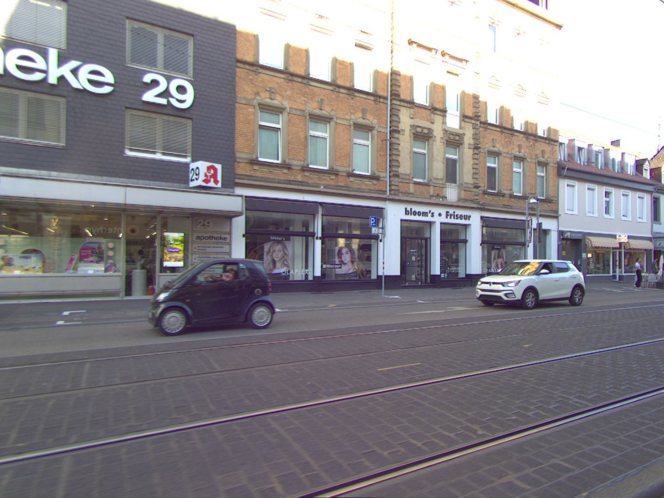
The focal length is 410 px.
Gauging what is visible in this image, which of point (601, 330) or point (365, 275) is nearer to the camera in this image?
point (601, 330)

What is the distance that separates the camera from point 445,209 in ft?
70.1

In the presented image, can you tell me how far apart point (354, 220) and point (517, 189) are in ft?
37.4

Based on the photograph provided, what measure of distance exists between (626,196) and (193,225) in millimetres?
31854

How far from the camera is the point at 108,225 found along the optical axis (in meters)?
19.7

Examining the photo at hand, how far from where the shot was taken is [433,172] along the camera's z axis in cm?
2114

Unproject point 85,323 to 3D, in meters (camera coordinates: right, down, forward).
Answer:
(-5.74, 1.68, 9.66)

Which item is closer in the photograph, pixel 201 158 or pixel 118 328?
pixel 118 328

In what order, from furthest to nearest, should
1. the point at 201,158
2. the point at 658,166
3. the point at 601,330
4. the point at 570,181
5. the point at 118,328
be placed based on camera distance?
the point at 658,166, the point at 570,181, the point at 201,158, the point at 118,328, the point at 601,330

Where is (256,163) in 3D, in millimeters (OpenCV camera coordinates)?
(-3063, -3351, 16745)

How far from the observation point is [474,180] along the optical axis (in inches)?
883

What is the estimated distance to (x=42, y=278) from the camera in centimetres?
1330

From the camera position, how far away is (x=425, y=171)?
68.9 ft

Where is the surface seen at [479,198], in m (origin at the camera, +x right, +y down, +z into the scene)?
(8.28, -2.71, 22.75)

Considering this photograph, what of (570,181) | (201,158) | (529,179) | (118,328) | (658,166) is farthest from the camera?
(658,166)

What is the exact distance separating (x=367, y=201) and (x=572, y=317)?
11208mm

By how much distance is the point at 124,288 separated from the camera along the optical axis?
15634 millimetres

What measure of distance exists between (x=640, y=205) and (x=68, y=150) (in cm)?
3787

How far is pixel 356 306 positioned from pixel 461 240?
1231 centimetres

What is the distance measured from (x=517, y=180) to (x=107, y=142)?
2196 centimetres

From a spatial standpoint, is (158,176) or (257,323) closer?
(257,323)

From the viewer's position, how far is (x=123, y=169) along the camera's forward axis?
47.2 ft

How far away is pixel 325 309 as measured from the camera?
1208 cm
